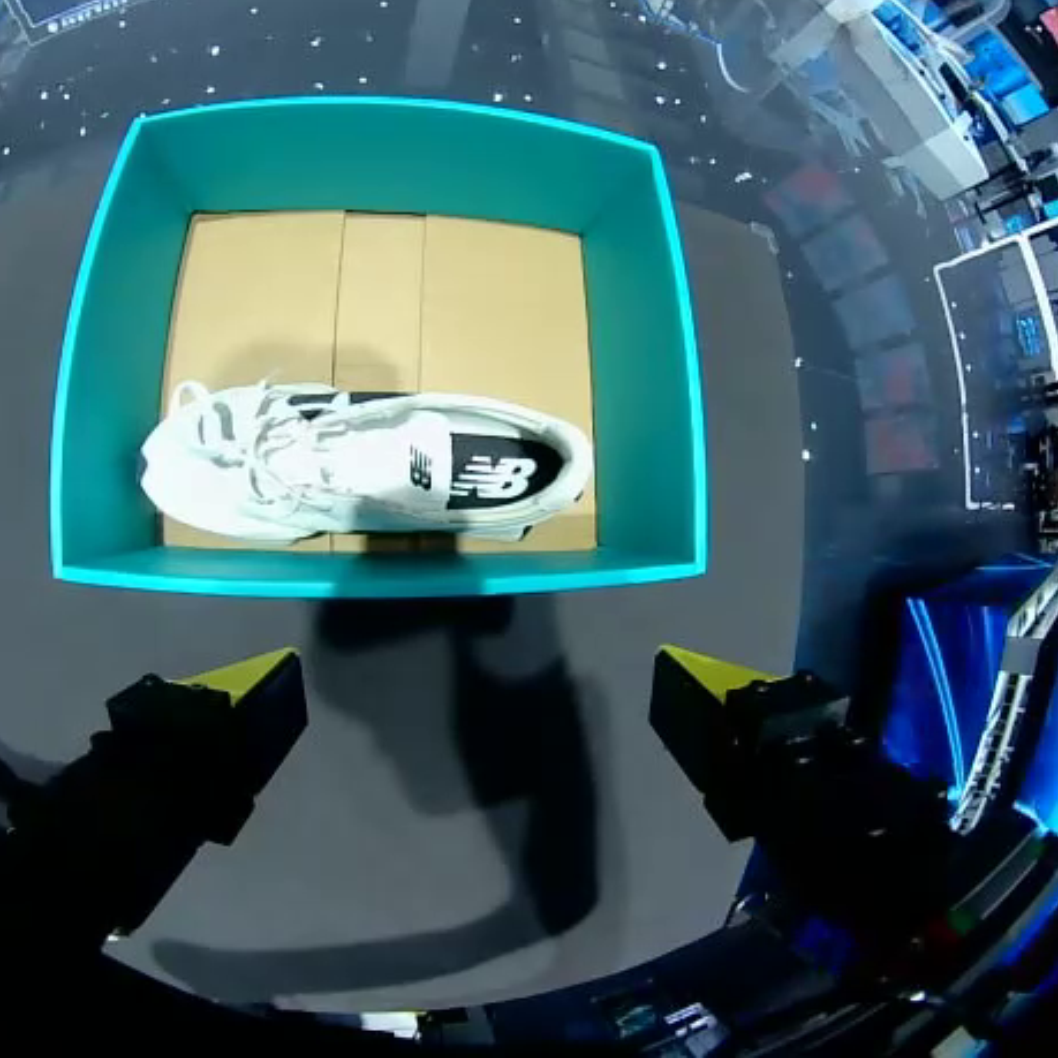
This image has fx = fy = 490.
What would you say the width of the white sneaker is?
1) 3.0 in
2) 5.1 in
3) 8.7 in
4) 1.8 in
1)
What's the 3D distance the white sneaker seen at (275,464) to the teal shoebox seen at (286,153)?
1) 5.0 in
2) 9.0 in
2)
